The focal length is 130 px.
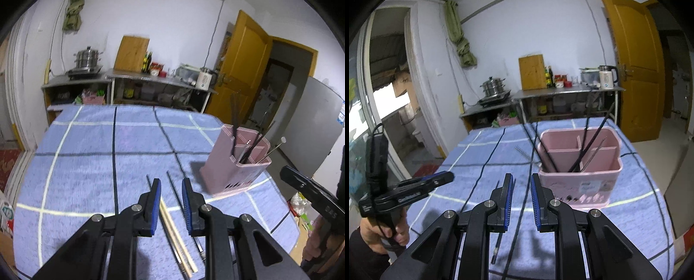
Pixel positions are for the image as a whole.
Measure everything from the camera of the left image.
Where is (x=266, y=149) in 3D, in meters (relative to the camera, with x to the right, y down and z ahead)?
(0.255, 0.004, 0.284)

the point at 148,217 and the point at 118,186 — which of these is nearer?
the point at 148,217

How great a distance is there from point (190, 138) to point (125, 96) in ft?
4.00

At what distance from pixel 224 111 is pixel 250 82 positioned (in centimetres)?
61.3

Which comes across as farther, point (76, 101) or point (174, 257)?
point (76, 101)

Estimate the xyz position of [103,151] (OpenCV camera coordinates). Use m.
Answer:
(-0.168, 0.009, 0.304)

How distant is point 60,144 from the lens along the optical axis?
0.27 meters

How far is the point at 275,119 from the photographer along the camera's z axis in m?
2.19

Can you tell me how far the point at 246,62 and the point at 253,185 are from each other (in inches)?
65.52

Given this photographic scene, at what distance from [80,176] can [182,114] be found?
1.571 ft

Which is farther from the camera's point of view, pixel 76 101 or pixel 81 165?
pixel 76 101

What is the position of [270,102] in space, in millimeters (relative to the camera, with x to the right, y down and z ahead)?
(3001, -1356, 2976)

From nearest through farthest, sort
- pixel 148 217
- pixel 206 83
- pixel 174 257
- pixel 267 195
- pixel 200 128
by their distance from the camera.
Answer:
1. pixel 148 217
2. pixel 174 257
3. pixel 267 195
4. pixel 200 128
5. pixel 206 83

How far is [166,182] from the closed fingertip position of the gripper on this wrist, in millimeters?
163

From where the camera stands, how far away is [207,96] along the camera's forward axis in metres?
1.35

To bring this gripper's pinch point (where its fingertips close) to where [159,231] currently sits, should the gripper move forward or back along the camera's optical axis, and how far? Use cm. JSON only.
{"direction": "forward", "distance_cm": 6.7}

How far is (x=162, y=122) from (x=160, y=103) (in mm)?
1110

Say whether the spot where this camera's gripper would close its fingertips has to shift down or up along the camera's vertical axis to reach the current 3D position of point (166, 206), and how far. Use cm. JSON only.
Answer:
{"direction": "down", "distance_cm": 7.9}

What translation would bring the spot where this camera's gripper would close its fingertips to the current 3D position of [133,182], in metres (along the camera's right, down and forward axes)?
(-0.078, 0.037, 0.135)

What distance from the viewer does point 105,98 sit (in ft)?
3.49

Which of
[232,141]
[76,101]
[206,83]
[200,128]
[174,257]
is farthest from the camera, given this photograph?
[206,83]

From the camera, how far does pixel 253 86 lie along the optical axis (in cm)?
151.4

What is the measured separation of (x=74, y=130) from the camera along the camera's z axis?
332mm

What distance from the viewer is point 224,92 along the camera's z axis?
146.3 cm

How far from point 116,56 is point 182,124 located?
1.30 m

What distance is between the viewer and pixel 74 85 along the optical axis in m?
0.94

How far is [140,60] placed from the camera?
1208mm
